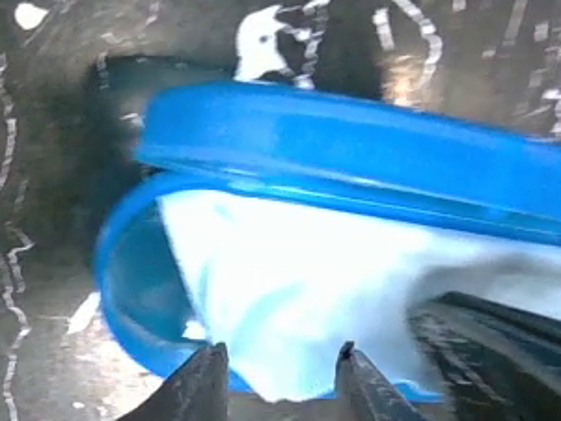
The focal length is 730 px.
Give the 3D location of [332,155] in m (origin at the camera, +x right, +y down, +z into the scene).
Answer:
(0.009, -0.009, 0.130)

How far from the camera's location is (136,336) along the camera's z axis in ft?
0.615

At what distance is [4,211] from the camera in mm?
178

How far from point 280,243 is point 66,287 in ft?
0.187

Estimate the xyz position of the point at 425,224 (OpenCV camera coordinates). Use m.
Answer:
(0.038, 0.004, 0.188)

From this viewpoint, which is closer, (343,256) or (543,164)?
(543,164)

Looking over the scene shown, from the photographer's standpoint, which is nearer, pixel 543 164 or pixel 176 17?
pixel 543 164

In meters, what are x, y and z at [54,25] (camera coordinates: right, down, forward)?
(-0.052, -0.043, 0.173)

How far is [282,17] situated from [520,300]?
0.337ft

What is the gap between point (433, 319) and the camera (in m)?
0.198

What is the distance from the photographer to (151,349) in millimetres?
190

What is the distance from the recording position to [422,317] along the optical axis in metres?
0.201

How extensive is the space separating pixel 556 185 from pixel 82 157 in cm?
11.1

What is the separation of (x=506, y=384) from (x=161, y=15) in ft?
0.409

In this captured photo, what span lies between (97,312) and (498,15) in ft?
0.459

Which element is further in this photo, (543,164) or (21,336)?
(21,336)

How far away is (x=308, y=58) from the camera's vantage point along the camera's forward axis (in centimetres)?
19.6

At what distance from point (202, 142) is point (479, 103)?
109 millimetres

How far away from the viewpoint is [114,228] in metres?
0.179

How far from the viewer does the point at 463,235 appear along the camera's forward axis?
0.631 ft

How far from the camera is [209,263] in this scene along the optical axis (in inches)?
7.10
